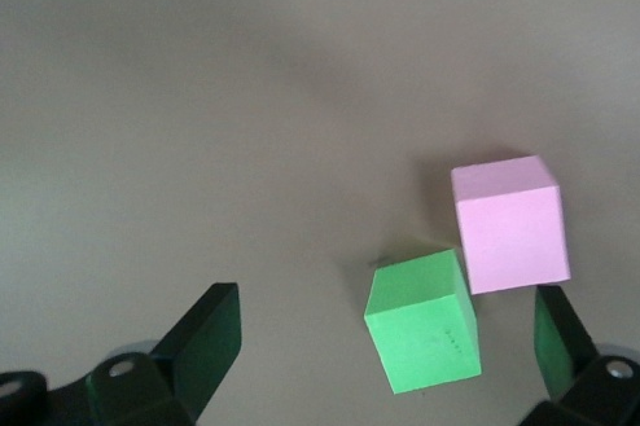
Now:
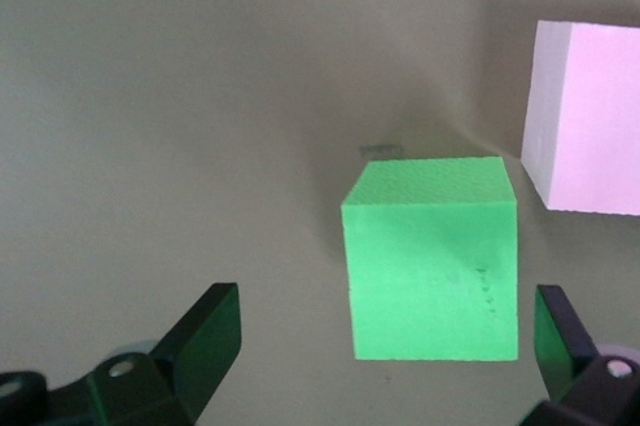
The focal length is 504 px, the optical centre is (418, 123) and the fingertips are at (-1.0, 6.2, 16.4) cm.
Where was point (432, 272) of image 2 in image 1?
[422, 339]
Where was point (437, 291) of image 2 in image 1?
[427, 348]
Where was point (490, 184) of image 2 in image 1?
[443, 280]
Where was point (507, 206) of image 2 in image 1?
[451, 297]
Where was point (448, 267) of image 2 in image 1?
[430, 334]
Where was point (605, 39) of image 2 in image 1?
[476, 206]
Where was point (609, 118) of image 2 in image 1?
[490, 242]
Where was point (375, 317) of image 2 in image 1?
[398, 370]
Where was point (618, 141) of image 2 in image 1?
[499, 252]
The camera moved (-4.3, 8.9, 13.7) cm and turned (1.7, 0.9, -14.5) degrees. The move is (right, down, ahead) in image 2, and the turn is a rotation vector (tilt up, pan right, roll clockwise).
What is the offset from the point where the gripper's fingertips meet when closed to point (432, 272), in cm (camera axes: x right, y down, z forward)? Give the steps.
In image 1: (422, 339)
Lens distortion: small
Without the rotation = (422, 339) rotated by (-1.7, -0.9, 14.5) degrees = (357, 350)
Shift in y = 350 - 272 = 78 px
Pixels from centre = 350 - 123 = 227 px
Depth = (focal length * move down - pixels from centre * move ahead) / shift = (504 * 8.9 - 227 * 13.7) / 78 = (4485.6 - 3109.9) / 78 = 1375.7 / 78 = 17.6 cm
Right of the camera = (x - centre x) * depth / focal length = (432 - 418) * 17.6 / 504 = 0.5 cm
Down from the camera = (y - centre y) * depth / focal length = (272 - 123) * 17.6 / 504 = 5.2 cm
Offset = (right, down, depth) - fingertips = (0.5, 5.2, 17.6) - (-1.0, 6.2, 16.4) = (1.5, -1.0, 1.2) cm
Between the fingers? maybe
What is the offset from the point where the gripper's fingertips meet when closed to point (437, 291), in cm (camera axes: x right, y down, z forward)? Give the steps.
In image 1: (427, 348)
Lens distortion: small
Without the rotation = (427, 348) rotated by (-1.7, -0.9, 14.5) degrees = (360, 360)
Shift in x = 360 - 437 = -77 px
Pixels from centre = 360 - 418 = -58 px
Depth = (focal length * move right - pixels from centre * move ahead) / shift = (504 * (-4.3) - (-58) * 13.7) / (-77) = (-2167.2 - (-794.6)) / (-77) = -1372.6 / (-77) = 17.8 cm
Right of the camera = (x - centre x) * depth / focal length = (437 - 418) * 17.8 / 504 = 0.7 cm
Down from the camera = (y - centre y) * depth / focal length = (291 - 123) * 17.8 / 504 = 5.9 cm
Offset = (right, down, depth) - fingertips = (0.7, 5.9, 17.8) - (-1.0, 6.2, 16.4) = (1.7, -0.3, 1.4) cm
Between the fingers? maybe
